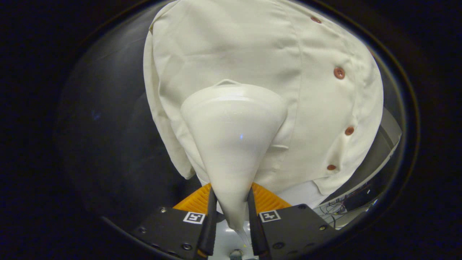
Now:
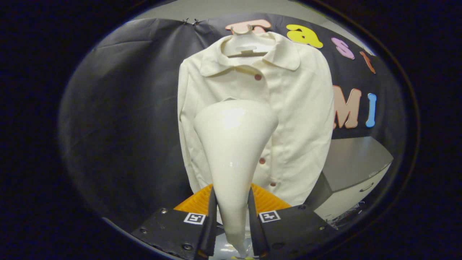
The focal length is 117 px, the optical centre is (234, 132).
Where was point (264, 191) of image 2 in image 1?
moved
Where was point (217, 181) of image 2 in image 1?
moved
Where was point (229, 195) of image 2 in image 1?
moved
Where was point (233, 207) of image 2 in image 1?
moved
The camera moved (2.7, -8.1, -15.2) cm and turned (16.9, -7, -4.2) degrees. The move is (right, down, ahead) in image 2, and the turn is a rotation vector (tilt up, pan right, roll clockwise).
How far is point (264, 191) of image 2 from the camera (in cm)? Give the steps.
Same point in image 1: it moved, so can't triangulate
Depth ≈ 10.7 cm
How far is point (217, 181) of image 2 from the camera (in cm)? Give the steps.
Same point in image 1: it moved, so can't triangulate
Depth ≈ 10.8 cm
